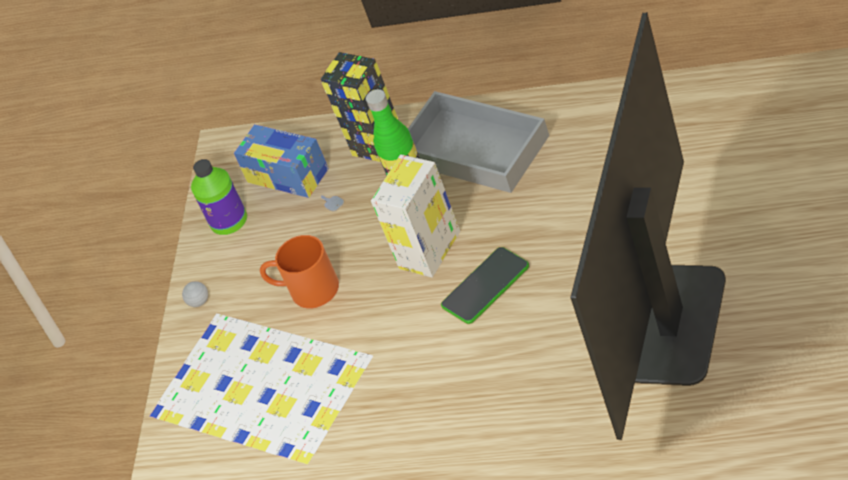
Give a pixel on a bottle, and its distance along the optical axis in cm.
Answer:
(217, 198), 345.7 cm

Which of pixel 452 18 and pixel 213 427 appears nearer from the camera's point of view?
pixel 213 427

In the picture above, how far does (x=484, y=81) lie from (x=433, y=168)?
159.6 cm

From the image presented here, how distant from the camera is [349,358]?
3.28 metres

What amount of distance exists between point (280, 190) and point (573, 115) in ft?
1.65

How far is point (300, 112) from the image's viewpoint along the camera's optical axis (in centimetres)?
493.3

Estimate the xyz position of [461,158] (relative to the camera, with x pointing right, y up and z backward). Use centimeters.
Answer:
(6.2, 13.4, -349.2)

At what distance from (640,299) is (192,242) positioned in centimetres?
85.7

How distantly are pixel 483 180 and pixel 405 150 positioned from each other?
15.1 centimetres

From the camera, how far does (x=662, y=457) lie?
3011 mm

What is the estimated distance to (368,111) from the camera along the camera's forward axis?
11.301 ft

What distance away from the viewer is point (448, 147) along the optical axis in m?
3.52

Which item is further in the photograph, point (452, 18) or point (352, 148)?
point (452, 18)

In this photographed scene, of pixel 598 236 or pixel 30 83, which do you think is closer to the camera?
pixel 598 236

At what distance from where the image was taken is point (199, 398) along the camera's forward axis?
3.30 m

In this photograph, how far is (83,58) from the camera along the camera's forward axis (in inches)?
207.17

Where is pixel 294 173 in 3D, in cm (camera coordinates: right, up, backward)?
(-21.2, 10.9, -348.7)

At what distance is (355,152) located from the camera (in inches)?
139.84
